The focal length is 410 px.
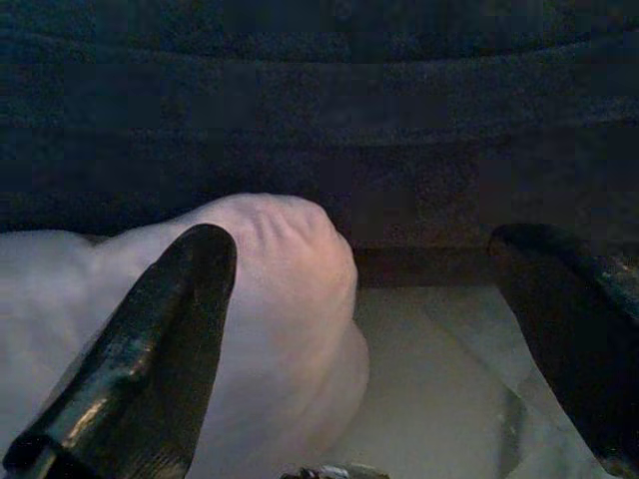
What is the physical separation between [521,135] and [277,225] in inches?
4.81

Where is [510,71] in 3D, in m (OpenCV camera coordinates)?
(0.082, -0.069, 0.170)

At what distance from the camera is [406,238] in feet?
0.770

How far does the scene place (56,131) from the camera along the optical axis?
0.557 ft

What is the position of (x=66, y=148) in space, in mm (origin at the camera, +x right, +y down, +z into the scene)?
(-111, -37, 176)

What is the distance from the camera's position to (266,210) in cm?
19.2

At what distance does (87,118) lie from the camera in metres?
0.166

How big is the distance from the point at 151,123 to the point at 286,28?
6.9 centimetres

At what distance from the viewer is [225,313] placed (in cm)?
9.3

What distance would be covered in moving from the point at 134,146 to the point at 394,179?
0.400ft

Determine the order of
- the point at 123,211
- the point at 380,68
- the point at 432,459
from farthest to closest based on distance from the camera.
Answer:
1. the point at 432,459
2. the point at 123,211
3. the point at 380,68

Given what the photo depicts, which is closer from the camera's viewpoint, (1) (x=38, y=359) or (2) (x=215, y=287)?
(2) (x=215, y=287)

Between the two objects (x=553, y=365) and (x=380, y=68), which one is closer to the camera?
(x=553, y=365)

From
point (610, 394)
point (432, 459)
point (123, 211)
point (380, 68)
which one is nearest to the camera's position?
point (610, 394)

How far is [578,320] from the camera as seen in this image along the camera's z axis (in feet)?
0.228

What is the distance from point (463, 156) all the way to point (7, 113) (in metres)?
0.200

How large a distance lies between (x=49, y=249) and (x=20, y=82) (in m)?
0.078

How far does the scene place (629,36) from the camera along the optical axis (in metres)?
0.167

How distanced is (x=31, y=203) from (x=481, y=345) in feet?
1.633

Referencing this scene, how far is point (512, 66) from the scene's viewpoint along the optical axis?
0.169 m

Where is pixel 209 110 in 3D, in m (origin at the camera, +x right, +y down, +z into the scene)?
(-0.046, -0.051, 0.168)

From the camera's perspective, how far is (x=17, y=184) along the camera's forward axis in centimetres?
18.9
